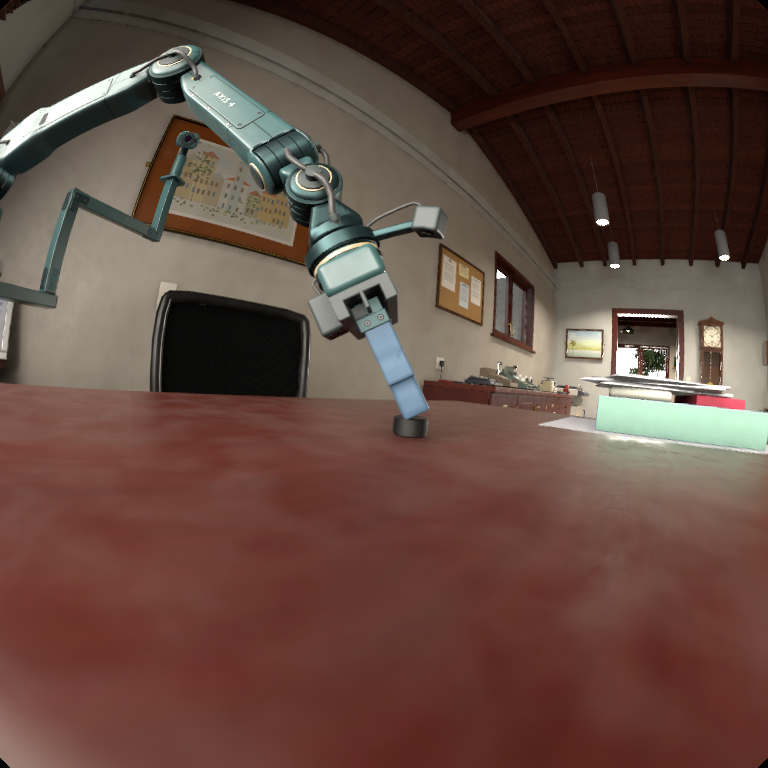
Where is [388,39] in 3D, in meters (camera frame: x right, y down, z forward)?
(0.033, -2.505, 1.381)

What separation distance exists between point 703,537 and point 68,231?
2.950 feet

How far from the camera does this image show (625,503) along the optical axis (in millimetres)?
114

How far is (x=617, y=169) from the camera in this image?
7.125 ft

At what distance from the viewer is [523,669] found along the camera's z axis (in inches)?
1.42

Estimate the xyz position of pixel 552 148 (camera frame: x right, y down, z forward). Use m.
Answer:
(1.737, -2.428, 2.384)

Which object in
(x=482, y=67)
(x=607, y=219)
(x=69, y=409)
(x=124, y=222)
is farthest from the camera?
(x=607, y=219)

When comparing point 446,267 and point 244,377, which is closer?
point 244,377

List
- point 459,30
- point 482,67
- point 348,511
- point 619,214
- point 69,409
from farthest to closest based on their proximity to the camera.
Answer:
1. point 619,214
2. point 482,67
3. point 459,30
4. point 69,409
5. point 348,511

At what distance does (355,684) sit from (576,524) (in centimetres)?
9.9

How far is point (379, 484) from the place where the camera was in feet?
0.454

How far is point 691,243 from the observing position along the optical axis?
99.63 inches

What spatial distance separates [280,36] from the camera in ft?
3.448

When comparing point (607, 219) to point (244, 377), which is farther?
point (607, 219)

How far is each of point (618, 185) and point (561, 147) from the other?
83.6 centimetres

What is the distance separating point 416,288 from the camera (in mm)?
2063

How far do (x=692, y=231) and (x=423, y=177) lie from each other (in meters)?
3.559

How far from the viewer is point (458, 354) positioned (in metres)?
2.482

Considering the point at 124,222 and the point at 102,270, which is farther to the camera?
the point at 102,270

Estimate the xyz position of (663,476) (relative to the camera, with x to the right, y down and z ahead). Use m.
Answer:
(0.187, 0.062, 0.152)

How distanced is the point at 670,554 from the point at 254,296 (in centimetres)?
146.9

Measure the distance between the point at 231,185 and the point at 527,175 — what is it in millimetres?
3289

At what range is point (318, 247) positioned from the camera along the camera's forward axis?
0.808 feet
